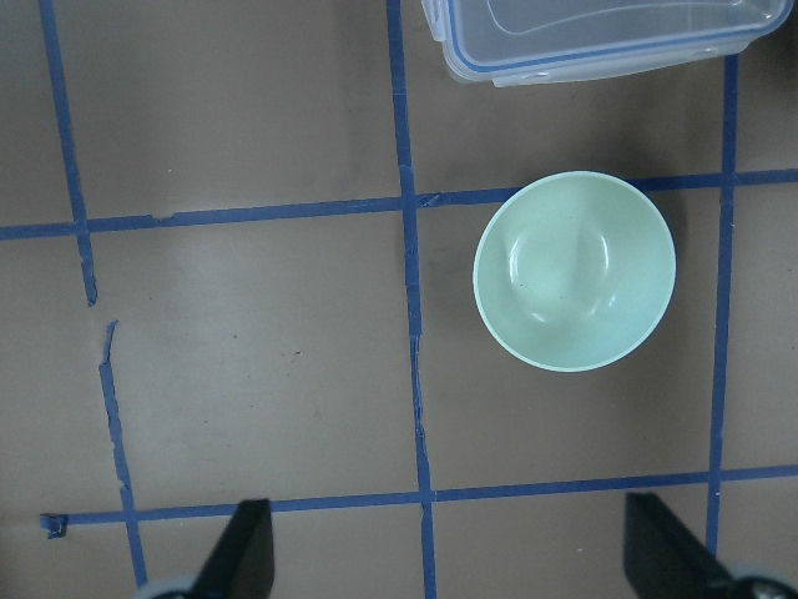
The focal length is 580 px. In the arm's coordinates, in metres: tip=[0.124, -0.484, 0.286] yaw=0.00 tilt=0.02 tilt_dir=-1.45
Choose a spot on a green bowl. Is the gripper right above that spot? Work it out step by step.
Green bowl: at (575, 262)
Going straight down, the gripper lands at: (417, 324)
Gap right in the picture ≈ 0.121 m
Gap up in the picture ≈ 0.046 m
Picture right, in the arm's axes = (cos(yaw), sin(yaw)) = (cos(0.00), sin(0.00)) = (1.000, 0.000)
Picture up, in the arm's axes = (-sin(yaw), cos(yaw)) = (0.000, 1.000)
Move = gap right × picture right + gap up × picture up = 0.121 × (1.000, 0.000) + 0.046 × (0.000, 1.000) = (0.121, 0.046) m
Target = tip + move = (0.124, -0.484) + (0.121, 0.046) = (0.245, -0.438) m
Length of the move = √(0.121² + 0.046²) = 0.129 m
Lined up (within 0.02 m)? 0.129 ≥ 0.02, so no
